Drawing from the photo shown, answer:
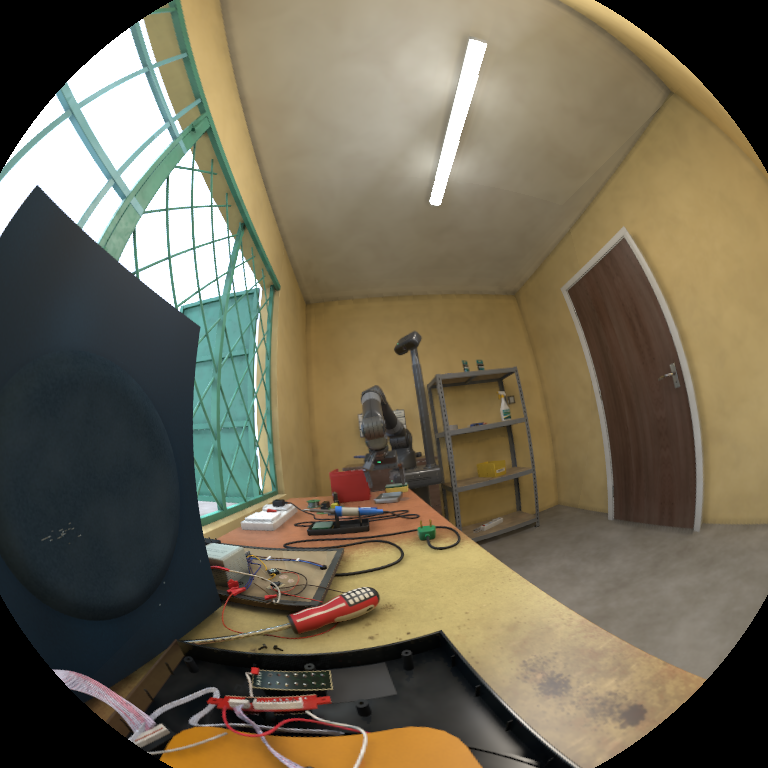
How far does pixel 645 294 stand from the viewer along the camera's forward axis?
1046 millimetres

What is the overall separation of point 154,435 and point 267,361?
140.7cm

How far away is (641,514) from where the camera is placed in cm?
108.3

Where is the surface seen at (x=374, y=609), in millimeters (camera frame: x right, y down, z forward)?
(-11, 261, 227)

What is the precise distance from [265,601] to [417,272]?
253.8cm

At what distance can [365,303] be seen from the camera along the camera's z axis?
8.732 feet

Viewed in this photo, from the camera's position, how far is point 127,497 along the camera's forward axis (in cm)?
12.6

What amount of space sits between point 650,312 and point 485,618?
1.966 metres

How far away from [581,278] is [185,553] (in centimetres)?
256.1

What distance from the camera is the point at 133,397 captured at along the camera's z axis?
0.154 m

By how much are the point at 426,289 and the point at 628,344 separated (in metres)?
1.998

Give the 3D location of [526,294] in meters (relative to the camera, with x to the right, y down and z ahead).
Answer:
(1.630, -1.023, 2.600)

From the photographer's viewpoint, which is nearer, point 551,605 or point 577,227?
point 551,605

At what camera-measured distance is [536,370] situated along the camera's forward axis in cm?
260.7

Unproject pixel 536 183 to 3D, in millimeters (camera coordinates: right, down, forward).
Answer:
(1083, -1423, 1268)

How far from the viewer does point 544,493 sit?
2266mm

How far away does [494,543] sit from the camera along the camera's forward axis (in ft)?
5.857

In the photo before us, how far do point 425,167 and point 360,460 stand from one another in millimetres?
2306

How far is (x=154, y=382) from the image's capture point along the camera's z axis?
192 mm

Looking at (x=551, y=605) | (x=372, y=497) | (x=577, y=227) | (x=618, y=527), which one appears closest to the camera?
(x=551, y=605)

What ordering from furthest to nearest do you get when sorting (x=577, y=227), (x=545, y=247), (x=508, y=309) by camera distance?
(x=508, y=309)
(x=545, y=247)
(x=577, y=227)

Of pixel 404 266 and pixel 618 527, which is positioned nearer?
pixel 618 527
